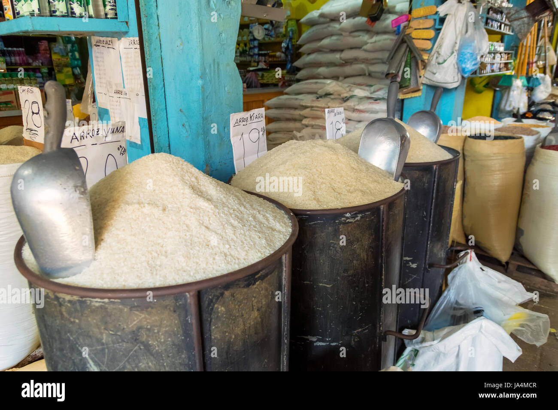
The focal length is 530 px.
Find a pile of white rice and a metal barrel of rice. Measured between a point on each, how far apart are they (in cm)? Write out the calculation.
Pile of white rice: pixel (175, 227), depth ≈ 110.6 cm
Metal barrel of rice: pixel (171, 320), depth ≈ 101.4 cm
Gap in the image plane ≈ 17.3 cm
Depth gap = 110.6 - 101.4 = 9.2 cm
Straight-line distance = √(gap in the image plane² + depth gap²) = √(17.3² + 9.2²) = 19.6 cm
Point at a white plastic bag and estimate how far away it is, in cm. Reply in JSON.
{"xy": [460, 348], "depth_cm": 187.2}
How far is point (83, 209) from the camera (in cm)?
101.3
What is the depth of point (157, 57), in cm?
170.2
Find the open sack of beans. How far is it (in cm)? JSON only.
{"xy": [493, 191], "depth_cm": 307.5}
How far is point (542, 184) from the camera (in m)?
2.950
